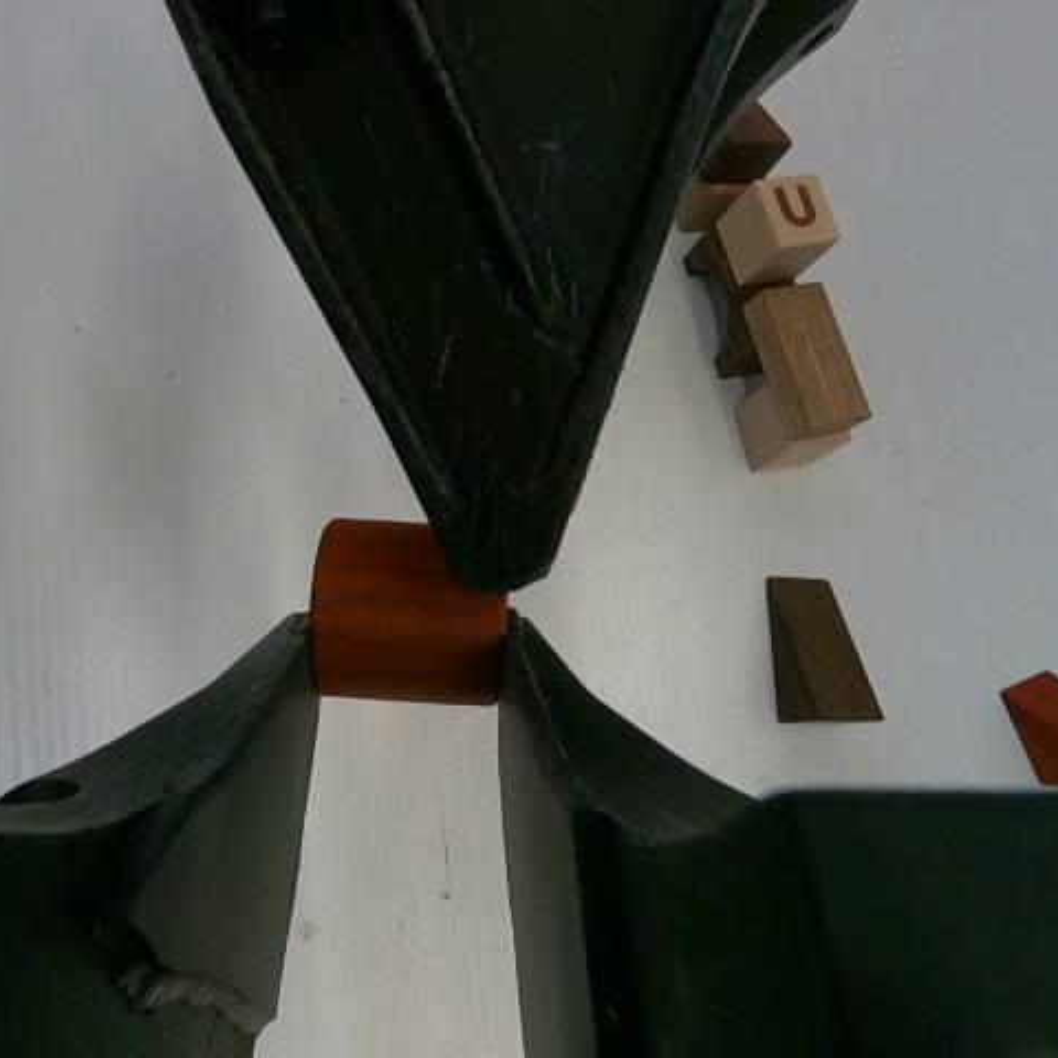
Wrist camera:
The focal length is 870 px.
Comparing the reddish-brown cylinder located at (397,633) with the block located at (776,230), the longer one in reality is the block.
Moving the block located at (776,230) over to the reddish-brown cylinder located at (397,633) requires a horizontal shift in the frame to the left.
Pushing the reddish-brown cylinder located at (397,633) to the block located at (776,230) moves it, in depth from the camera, farther
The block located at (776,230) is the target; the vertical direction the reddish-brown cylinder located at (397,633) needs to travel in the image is up.
